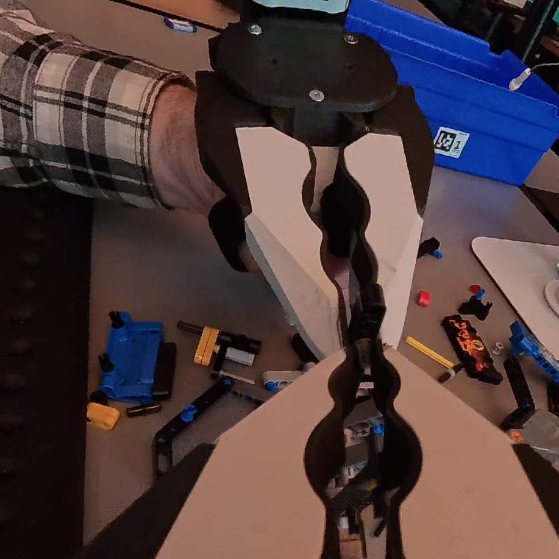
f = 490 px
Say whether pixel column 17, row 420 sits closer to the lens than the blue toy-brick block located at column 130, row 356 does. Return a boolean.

True

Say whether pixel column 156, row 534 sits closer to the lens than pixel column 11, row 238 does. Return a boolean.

True

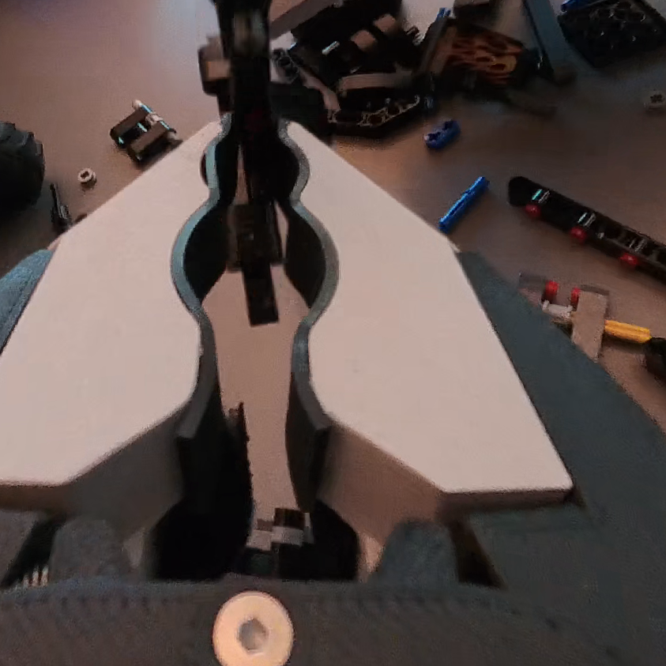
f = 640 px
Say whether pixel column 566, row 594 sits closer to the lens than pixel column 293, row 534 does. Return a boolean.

True

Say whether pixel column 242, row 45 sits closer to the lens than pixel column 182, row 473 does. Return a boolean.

False

